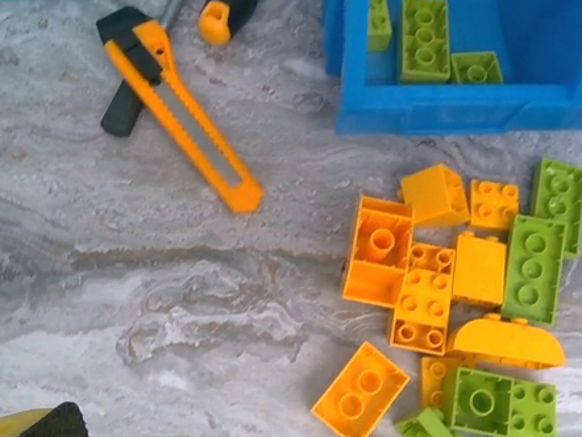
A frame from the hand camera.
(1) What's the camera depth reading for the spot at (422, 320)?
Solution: 28.7 cm
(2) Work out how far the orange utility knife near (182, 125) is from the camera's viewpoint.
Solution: 33.1 cm
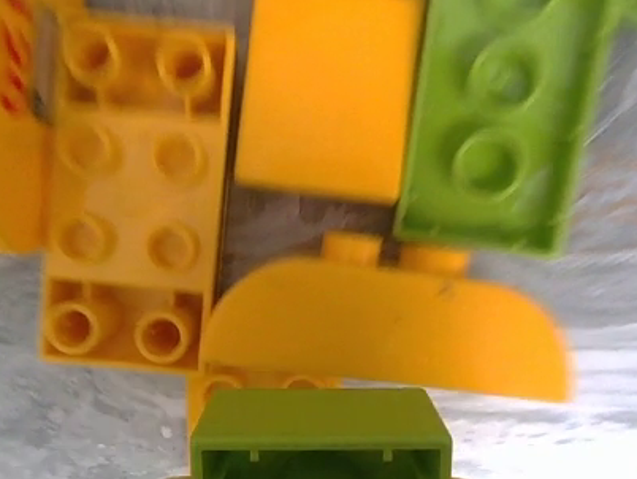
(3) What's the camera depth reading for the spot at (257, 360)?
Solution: 10.3 cm
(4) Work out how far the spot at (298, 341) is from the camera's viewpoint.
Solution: 10.3 cm
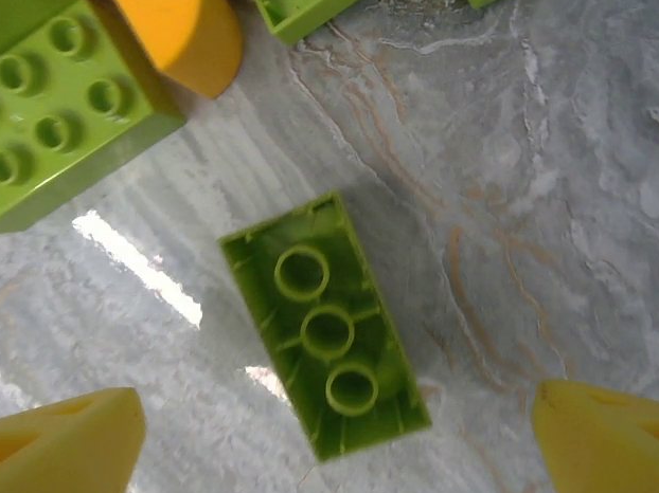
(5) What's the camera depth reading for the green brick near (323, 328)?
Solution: 11.2 cm
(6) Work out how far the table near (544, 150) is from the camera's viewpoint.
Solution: 11.3 cm
